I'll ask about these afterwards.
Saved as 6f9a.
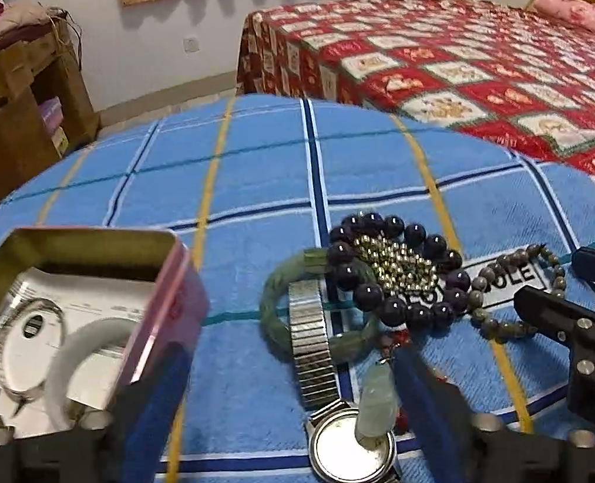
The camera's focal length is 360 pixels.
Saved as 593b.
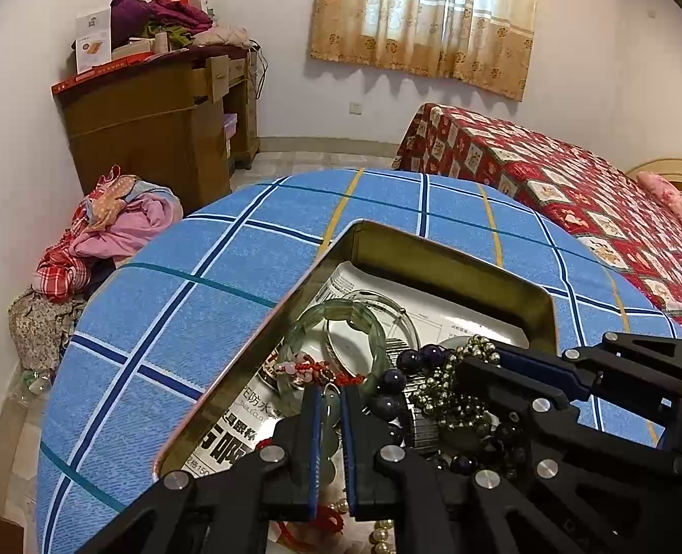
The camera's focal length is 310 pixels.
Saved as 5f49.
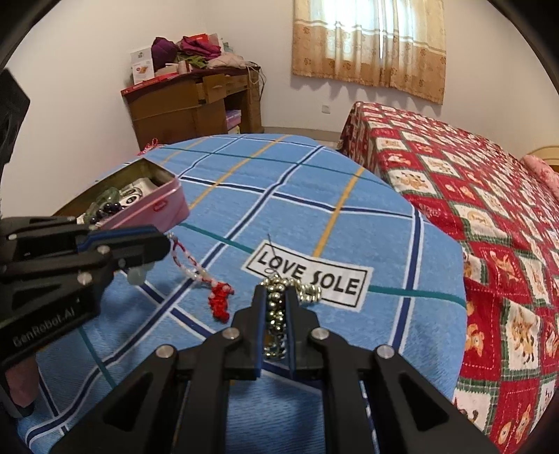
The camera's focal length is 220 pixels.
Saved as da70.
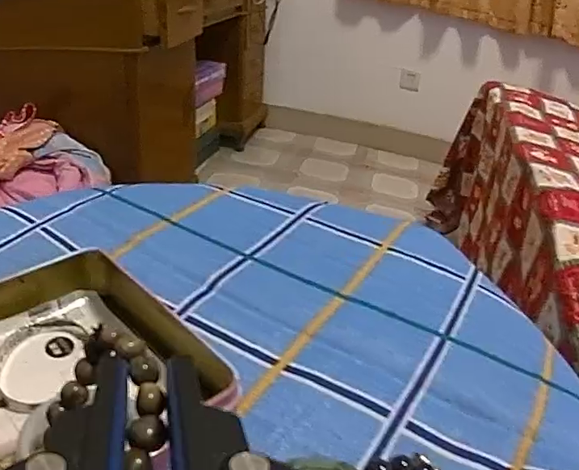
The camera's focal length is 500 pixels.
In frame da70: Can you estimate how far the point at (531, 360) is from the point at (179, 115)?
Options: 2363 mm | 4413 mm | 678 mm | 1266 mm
1266 mm
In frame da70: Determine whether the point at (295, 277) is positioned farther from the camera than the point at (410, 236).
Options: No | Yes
No
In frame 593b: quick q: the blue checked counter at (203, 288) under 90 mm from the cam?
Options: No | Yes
No
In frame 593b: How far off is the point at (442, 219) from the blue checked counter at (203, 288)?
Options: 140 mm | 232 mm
232 mm
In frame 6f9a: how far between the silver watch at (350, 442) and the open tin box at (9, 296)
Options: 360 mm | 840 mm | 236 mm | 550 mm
236 mm
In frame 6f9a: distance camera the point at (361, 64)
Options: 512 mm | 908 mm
512 mm
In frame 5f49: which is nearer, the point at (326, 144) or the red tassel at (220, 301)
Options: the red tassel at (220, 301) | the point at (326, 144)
the red tassel at (220, 301)
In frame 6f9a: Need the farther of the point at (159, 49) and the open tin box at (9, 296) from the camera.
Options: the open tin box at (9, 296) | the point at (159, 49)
the point at (159, 49)
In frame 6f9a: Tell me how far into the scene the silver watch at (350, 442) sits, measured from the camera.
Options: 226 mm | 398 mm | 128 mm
128 mm
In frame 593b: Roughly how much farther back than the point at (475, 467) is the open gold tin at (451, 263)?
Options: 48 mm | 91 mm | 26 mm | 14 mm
91 mm
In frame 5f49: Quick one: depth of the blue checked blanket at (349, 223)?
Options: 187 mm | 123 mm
187 mm
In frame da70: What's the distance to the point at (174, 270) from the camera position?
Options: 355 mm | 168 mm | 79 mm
355 mm
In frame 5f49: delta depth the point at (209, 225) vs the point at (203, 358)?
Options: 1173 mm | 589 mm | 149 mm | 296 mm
149 mm
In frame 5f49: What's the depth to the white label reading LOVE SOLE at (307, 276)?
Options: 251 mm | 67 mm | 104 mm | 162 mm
162 mm
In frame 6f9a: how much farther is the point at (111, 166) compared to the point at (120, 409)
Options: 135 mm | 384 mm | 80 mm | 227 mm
227 mm
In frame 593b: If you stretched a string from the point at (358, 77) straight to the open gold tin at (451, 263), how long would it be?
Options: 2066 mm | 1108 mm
2066 mm
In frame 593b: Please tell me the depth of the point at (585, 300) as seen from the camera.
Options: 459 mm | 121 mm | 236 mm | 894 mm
236 mm
